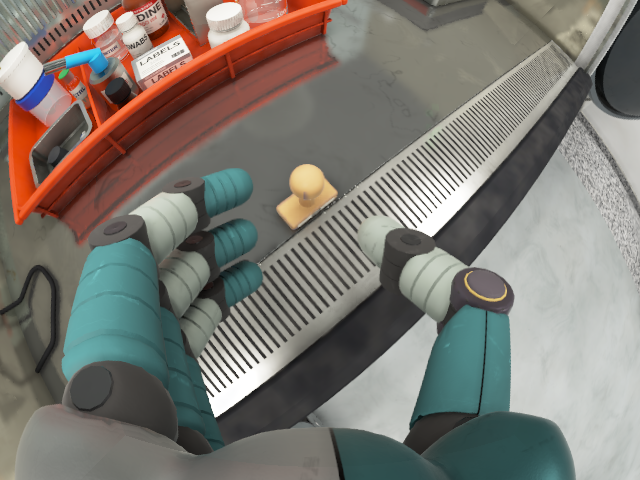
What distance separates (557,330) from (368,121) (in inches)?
57.14

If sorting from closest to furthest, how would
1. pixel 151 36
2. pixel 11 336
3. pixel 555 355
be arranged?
pixel 11 336, pixel 151 36, pixel 555 355

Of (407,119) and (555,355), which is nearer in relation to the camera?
(407,119)

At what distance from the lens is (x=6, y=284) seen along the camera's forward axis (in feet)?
0.870

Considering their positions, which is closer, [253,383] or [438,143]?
[253,383]

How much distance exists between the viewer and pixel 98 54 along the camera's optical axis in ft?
0.777

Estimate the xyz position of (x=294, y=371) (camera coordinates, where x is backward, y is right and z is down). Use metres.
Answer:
(-0.258, -0.025, 0.127)

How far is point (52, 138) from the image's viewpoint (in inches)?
11.35

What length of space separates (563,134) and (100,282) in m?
0.602

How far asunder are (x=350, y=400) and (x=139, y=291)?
1076mm

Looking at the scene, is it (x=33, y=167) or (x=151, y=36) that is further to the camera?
(x=151, y=36)

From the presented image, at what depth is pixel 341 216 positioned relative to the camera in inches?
12.43

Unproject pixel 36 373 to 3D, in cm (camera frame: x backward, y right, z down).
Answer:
(-23.8, -40.8, 19.2)

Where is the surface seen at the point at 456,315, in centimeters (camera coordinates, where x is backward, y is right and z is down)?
(-11.5, 6.0, 3.3)

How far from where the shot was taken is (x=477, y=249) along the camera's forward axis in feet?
0.978

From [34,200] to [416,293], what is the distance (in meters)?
0.418

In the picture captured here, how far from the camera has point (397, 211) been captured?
32.0cm

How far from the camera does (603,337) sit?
1.040 metres

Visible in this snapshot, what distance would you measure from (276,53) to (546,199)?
151.4 cm

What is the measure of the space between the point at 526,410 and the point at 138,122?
1.682m

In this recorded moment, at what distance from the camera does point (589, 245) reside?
1155mm

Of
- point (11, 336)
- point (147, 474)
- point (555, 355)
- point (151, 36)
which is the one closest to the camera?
point (147, 474)

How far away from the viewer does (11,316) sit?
0.247 metres
